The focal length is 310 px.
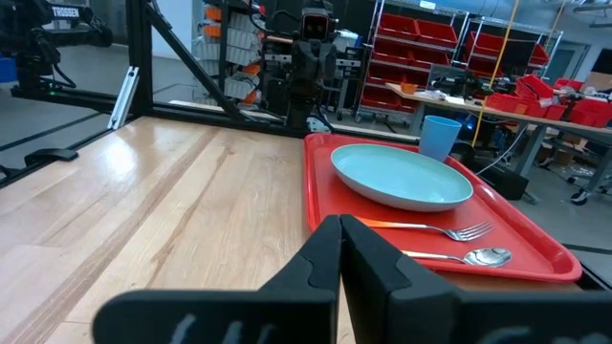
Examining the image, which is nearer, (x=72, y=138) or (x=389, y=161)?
(x=389, y=161)

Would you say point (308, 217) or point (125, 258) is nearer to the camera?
point (125, 258)

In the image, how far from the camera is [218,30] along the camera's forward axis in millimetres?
2554

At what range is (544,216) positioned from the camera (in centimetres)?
254.1

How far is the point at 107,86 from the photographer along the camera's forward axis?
2980 millimetres

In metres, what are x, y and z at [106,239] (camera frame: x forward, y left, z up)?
(0.318, 0.208, -0.068)

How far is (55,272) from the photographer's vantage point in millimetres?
269

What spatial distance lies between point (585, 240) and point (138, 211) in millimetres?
2991

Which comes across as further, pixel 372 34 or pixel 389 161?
pixel 372 34

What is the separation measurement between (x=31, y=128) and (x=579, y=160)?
572.7 centimetres

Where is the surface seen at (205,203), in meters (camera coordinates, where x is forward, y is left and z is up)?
(0.411, 0.135, -0.040)

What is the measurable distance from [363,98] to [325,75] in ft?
12.11

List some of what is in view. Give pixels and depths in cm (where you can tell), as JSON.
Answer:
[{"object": "plain pale turquoise plate", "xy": [402, 177], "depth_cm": 58.7}, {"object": "silver fork", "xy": [430, 227], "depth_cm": 43.1}, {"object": "bright blue cup", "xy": [440, 136], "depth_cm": 64.5}, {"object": "red tray", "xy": [317, 186]}]

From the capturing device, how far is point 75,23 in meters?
0.70

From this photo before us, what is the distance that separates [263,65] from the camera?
0.55m

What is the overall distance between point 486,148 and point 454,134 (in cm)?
334.4

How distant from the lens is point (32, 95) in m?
0.68

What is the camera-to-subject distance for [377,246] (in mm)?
78
